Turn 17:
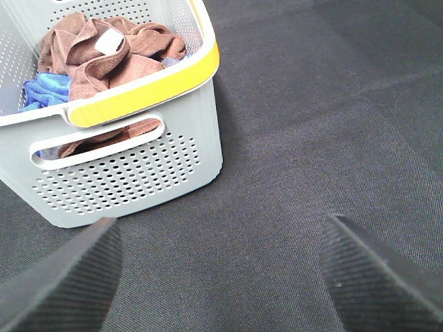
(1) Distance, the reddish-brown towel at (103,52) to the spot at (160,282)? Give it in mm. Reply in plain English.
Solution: They're about 297 mm apart.
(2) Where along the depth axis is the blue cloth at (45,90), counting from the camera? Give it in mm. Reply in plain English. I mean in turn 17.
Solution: About 475 mm.
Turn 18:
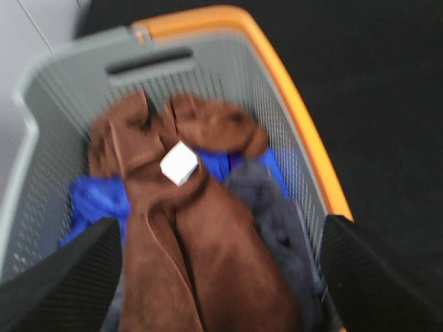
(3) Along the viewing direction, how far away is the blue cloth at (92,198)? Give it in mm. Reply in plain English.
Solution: Close to 380 mm.
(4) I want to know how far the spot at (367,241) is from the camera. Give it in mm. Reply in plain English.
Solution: Around 97 mm.
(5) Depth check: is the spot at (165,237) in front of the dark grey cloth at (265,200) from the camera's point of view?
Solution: yes
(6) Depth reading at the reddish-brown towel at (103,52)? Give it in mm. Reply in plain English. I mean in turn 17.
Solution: Approximately 451 mm.
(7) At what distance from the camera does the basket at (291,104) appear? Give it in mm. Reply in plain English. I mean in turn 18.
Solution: Close to 281 mm.
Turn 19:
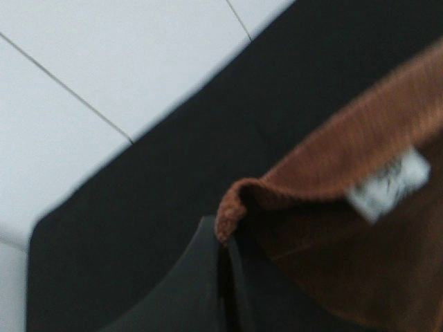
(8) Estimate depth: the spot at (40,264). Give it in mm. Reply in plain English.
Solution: Approximately 725 mm.
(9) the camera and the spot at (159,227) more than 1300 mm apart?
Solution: no
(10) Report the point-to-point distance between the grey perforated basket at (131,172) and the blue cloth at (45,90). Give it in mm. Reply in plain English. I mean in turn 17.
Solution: Estimated: 211 mm.
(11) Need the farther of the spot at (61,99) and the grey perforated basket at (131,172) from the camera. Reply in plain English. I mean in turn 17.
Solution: The spot at (61,99) is deeper.
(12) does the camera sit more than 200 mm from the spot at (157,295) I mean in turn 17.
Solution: yes
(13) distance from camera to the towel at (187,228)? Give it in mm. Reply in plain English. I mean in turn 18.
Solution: About 333 mm from the camera.
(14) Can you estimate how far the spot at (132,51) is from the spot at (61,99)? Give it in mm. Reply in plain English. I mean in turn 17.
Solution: The distance is about 137 mm.
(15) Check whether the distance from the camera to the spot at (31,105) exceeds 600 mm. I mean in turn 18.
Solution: no
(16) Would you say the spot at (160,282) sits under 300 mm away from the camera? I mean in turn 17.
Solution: no
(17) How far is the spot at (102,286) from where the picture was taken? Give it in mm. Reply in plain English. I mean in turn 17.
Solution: Roughly 103 mm.
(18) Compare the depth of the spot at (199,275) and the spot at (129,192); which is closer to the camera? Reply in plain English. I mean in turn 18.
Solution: That would be the spot at (199,275).
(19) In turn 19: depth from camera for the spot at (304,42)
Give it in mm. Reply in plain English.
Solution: Around 678 mm.
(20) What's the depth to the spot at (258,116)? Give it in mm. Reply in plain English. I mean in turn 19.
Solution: It's roughly 619 mm from the lens.
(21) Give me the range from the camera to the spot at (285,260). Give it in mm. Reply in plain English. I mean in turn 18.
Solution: Approximately 300 mm.
